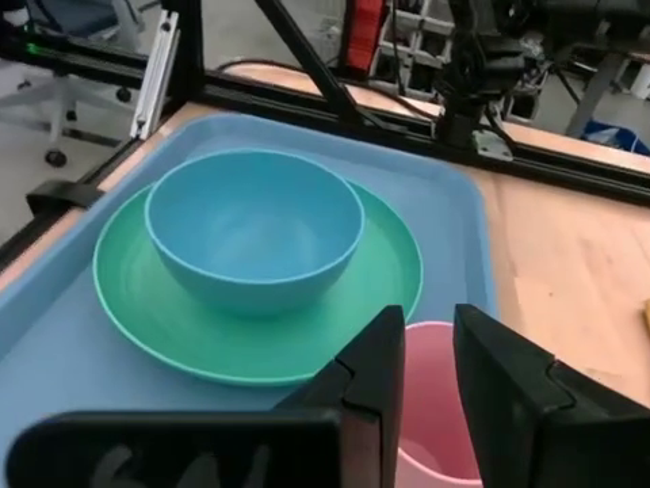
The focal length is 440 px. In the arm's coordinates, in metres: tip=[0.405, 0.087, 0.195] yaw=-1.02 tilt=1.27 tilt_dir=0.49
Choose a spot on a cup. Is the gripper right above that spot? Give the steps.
Cup: at (429, 408)
Spot straight below the gripper: below the picture
Gap right in the picture ≈ 0.046 m
Gap up in the picture ≈ 0.073 m
Picture right, in the arm's axes = (cos(yaw), sin(yaw)) = (cos(-1.02), sin(-1.02)) = (0.523, -0.852)
Picture up, in the arm's axes = (-sin(yaw), cos(yaw)) = (0.852, 0.523)
Move = gap right × picture right + gap up × picture up = 0.046 × (0.523, -0.852) + 0.073 × (0.852, 0.523) = (0.086, -0.001) m
Target = tip + move = (0.405, 0.087) + (0.086, -0.001) = (0.491, 0.086) m
Distance to move = √(0.086² + (-0.001)²) = 0.086 m
Lined up (within 0.02 m)? 0.086 ≥ 0.02, so no
